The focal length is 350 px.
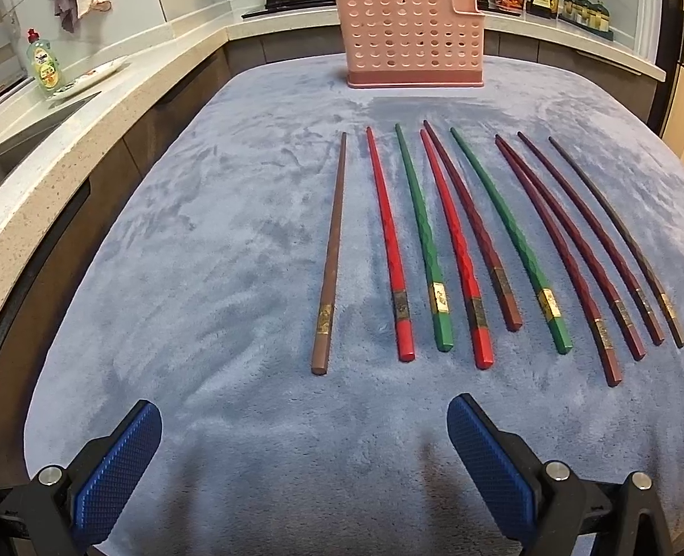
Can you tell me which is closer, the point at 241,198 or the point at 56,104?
the point at 241,198

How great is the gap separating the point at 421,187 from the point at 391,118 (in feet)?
0.41

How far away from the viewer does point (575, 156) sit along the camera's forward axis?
27.5cm

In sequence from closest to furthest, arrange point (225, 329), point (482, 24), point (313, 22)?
point (225, 329) → point (482, 24) → point (313, 22)

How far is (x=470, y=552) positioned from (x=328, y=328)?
5.07 inches

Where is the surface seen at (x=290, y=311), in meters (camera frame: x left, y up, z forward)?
(0.028, -0.019, 0.191)

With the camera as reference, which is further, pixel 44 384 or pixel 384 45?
pixel 384 45

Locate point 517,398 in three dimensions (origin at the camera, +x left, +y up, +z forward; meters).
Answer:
(-0.086, -0.056, 0.147)

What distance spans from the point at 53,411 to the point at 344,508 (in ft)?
0.61

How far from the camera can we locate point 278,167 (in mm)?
289

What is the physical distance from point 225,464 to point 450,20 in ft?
1.57

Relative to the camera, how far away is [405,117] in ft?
1.10

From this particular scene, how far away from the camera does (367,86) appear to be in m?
0.40

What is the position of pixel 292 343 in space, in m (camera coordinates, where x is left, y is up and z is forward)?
(0.025, -0.034, 0.178)

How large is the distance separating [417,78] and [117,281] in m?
0.41

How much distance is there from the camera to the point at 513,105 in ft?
1.16

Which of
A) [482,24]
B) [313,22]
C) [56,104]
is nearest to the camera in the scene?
[482,24]

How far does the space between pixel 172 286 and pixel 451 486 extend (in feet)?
0.66

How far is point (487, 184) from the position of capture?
246 mm

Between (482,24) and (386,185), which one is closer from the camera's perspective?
(386,185)

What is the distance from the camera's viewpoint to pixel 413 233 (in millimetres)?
223

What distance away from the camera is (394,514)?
0.394 feet

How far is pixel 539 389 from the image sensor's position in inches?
5.81
